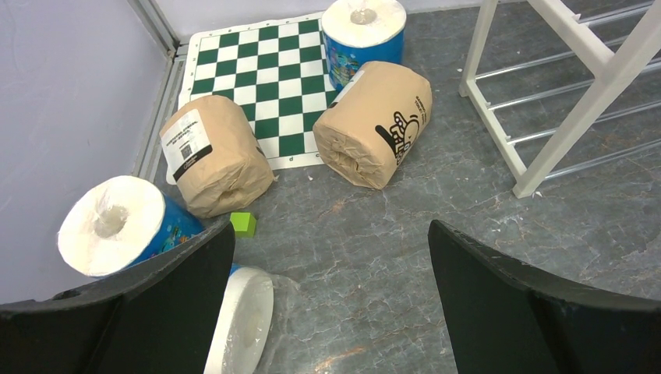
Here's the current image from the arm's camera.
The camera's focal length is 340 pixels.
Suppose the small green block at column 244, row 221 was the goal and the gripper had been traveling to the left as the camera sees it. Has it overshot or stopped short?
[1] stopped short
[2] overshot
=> 1
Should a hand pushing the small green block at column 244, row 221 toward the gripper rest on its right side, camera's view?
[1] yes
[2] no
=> 2
